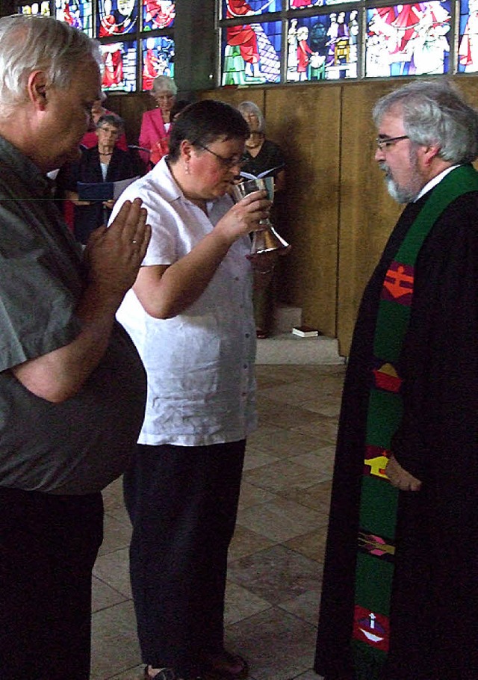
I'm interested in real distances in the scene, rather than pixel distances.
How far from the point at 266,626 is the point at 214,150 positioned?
5.20 feet

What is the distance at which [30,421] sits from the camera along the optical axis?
4.98ft

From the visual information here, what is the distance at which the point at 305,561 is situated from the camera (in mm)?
3350

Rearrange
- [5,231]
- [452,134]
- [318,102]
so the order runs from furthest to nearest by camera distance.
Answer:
[318,102], [452,134], [5,231]

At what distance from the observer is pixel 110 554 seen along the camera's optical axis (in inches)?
133

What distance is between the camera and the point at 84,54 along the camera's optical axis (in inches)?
60.7

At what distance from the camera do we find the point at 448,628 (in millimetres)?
2189

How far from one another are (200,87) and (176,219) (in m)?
5.70

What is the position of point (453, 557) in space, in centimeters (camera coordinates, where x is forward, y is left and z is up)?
(214, -53, -53)

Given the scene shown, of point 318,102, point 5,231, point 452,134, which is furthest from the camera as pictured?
point 318,102

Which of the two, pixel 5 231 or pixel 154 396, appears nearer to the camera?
pixel 5 231

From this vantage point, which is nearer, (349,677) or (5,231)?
(5,231)

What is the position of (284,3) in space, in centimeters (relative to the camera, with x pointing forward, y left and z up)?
(699, -37, 271)

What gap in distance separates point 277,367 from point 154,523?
163 inches

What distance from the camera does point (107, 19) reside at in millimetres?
8938

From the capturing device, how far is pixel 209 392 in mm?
2328

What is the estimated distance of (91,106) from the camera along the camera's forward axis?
1.58m

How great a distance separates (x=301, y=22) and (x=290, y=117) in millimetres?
790

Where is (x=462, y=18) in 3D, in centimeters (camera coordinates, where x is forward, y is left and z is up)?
(593, -153, 219)

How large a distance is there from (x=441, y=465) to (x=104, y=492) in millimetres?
2289

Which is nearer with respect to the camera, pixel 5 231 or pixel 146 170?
pixel 5 231

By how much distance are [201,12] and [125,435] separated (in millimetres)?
6584

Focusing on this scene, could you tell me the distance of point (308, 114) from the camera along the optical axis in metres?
6.67
